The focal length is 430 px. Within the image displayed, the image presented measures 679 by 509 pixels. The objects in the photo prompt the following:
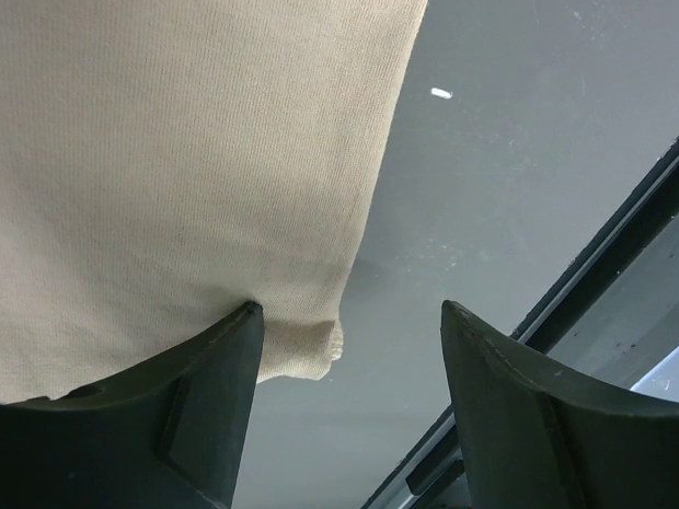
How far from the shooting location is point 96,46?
0.329 ft

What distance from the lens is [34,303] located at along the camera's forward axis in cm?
13.0

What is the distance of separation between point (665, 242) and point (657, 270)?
0.86 inches

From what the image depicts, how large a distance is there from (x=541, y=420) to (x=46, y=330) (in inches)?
5.56

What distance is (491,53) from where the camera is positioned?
131mm

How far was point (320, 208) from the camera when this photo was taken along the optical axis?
0.426 ft

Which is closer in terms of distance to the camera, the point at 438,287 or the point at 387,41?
the point at 387,41

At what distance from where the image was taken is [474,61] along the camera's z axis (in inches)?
5.17

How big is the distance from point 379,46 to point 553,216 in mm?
115

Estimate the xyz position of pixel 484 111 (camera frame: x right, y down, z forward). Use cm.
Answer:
(4.9, -4.8, 14.3)

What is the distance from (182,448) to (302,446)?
0.543 feet

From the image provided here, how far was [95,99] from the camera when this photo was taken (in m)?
0.104

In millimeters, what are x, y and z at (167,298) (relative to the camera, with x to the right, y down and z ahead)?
(-55, 14, 137)

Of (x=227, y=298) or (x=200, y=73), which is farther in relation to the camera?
(x=227, y=298)

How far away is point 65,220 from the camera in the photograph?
0.382ft

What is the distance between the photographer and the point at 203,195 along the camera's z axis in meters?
0.120

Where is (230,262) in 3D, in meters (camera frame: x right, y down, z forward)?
(-0.034, 0.002, 0.134)

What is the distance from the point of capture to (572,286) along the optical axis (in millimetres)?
227

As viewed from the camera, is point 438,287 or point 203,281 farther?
point 438,287

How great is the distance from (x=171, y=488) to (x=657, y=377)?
370 millimetres

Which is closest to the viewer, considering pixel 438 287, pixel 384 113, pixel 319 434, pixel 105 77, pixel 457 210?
pixel 105 77

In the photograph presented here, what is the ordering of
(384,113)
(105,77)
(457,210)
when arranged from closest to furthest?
(105,77)
(384,113)
(457,210)

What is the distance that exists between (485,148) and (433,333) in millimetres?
95
